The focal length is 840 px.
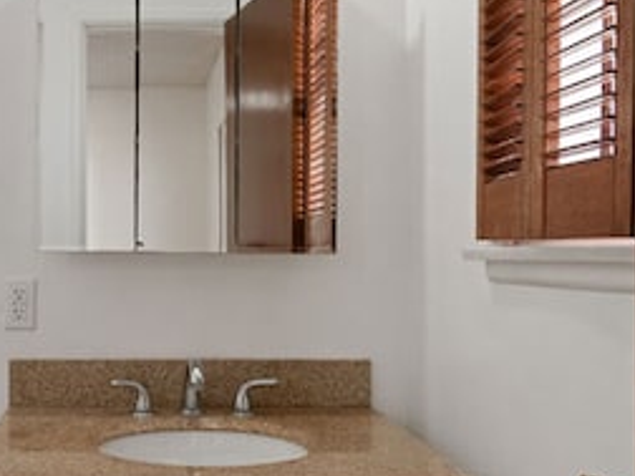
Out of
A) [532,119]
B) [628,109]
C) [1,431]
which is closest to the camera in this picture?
[628,109]

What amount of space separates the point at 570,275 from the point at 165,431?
88 cm

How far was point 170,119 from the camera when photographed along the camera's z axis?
1810 millimetres

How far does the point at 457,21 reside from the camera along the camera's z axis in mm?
1726

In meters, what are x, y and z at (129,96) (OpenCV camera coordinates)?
(-0.41, -0.31, 1.79)

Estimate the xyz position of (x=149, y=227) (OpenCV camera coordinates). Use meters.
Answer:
(-0.37, -0.02, 1.80)

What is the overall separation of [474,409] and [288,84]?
78 cm

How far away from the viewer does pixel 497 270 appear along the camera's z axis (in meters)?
1.52

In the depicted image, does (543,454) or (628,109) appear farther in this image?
(543,454)

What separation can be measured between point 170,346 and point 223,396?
0.54 ft

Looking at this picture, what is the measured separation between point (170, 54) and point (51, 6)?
11.1 inches

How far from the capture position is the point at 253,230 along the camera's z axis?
73.0 inches

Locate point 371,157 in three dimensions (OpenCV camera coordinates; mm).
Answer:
(113, -186, 1999)

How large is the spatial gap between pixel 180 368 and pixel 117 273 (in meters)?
0.26

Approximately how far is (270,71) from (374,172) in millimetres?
342

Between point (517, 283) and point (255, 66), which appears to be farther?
point (255, 66)

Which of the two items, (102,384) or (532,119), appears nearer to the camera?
(532,119)

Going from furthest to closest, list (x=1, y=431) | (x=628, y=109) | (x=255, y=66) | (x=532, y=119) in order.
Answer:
1. (x=255, y=66)
2. (x=1, y=431)
3. (x=532, y=119)
4. (x=628, y=109)

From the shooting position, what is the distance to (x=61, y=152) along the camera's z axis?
5.84 ft

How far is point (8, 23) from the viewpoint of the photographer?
1806mm

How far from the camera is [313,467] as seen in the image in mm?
1442

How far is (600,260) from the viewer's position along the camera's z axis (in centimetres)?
112

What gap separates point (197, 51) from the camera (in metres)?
1.83
